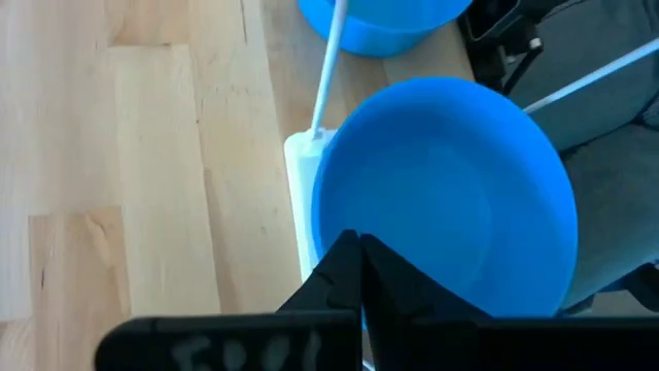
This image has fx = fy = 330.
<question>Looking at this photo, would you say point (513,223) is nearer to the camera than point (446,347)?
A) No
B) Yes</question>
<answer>A</answer>
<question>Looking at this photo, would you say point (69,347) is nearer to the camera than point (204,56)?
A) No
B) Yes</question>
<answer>B</answer>
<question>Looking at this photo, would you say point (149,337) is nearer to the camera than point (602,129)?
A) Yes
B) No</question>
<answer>A</answer>
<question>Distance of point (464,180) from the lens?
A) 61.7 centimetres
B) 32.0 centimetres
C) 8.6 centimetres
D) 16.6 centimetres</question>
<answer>D</answer>
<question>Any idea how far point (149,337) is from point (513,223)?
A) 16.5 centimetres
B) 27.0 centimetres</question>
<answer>A</answer>
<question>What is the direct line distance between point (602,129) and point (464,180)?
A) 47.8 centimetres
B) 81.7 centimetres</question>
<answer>A</answer>
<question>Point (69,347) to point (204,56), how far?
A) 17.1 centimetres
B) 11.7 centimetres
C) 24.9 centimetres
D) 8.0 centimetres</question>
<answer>A</answer>
